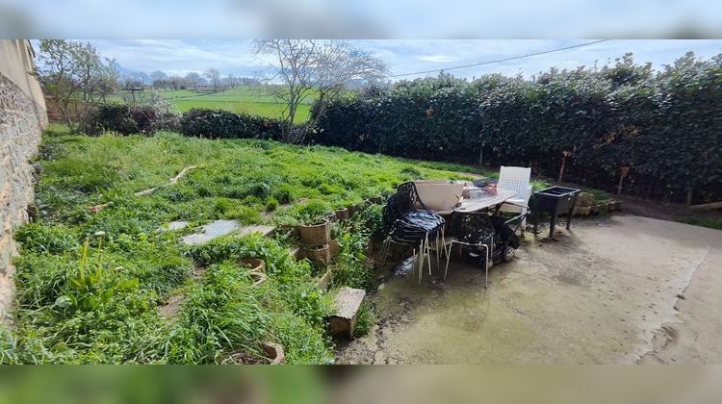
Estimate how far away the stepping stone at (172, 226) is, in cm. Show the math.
Edges: (161, 227), (187, 225)
True size ≈ 26.0 cm
Size in the image = √((187 − 161)² + (227 − 225)²) = 26 px
Focal length ≈ 350 px
Distance from the camera = focal length × true size ÷ size in the image = 350 × 26.0 ÷ 26 = 350.0 cm
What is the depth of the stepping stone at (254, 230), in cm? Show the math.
Edges: (239, 229), (274, 230)
True size ≈ 33.1 cm
Size in the image = √((274 − 239)² + (230 − 229)²) = 35 px
Distance from the camera = focal length × true size ÷ size in the image = 350 × 33.1 ÷ 35 = 331.0 cm
